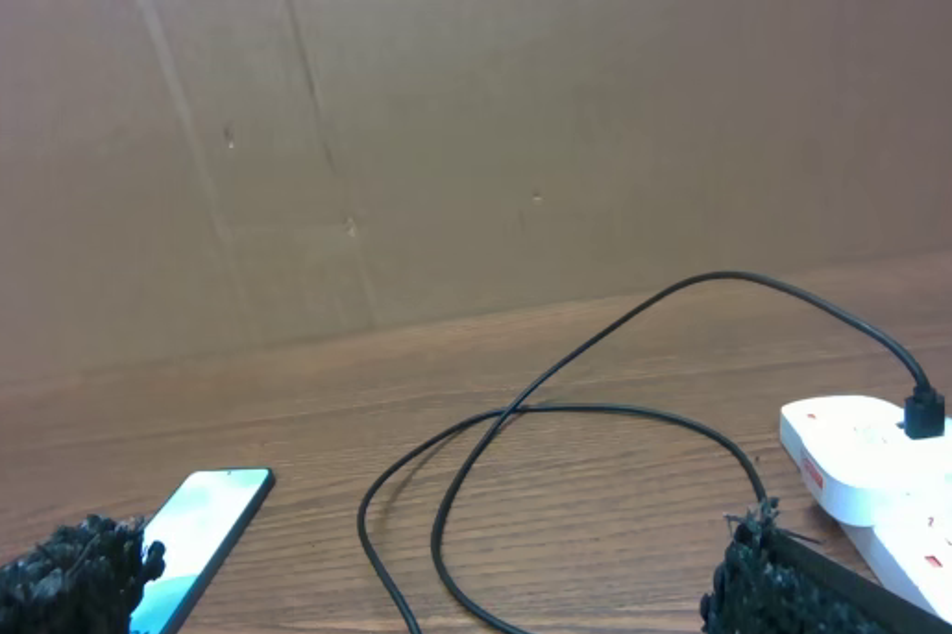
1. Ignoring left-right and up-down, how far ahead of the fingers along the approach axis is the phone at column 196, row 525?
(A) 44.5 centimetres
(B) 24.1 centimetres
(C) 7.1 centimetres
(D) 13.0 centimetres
(B) 24.1 centimetres
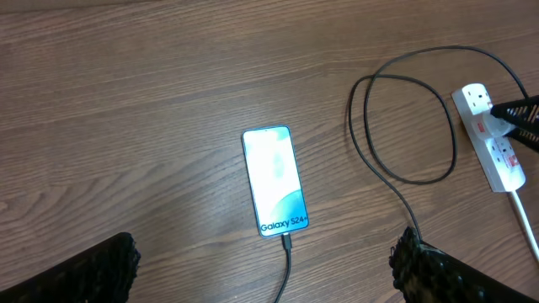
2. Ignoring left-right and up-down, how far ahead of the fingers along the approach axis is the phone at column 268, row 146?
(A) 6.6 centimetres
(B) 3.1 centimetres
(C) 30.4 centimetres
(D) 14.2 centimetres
(C) 30.4 centimetres
